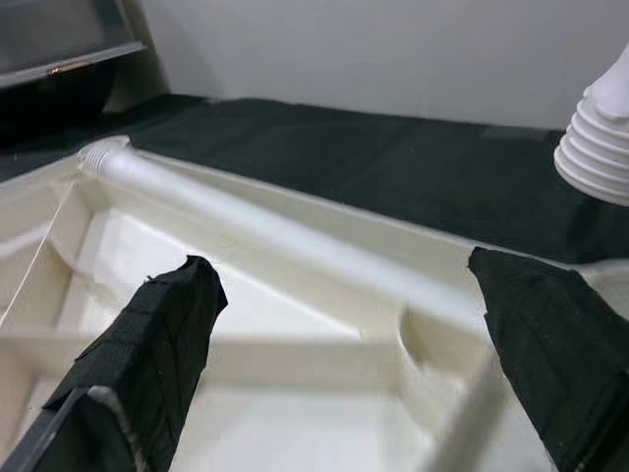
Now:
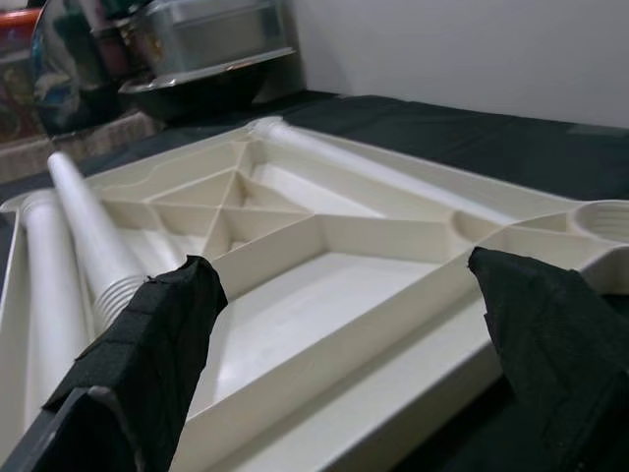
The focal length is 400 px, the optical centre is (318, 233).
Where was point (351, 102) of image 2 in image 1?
[224, 108]
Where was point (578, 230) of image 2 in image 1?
hidden
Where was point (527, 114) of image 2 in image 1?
[430, 115]
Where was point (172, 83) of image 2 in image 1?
out of view
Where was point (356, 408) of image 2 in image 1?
out of view
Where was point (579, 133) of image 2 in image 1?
[495, 137]
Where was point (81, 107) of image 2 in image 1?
out of view
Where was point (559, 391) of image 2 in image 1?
on the gripper
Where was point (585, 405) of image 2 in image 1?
on the gripper
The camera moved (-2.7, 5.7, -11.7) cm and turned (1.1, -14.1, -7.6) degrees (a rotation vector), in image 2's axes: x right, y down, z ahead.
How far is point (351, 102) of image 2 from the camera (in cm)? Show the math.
In image 1: (224, 108)
Lens distortion: small
With the camera's turn undone = (224, 108) rotated by (-1.1, 14.1, 7.6) degrees = (340, 114)
Disparity in y = 114 - 102 = 12 px
Pixels from centre = 114 - 233 = -119 px
Depth = (focal length * move down - pixels from centre * move ahead) / disparity = (400 * 5.7 - (-119) * (-11.7)) / 12 = (2280 - 1392.3) / 12 = 887.7 / 12 = 74.0 cm
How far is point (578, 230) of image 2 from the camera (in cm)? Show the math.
In image 1: hidden, so can't triangulate
Estimated depth: about 23.3 cm
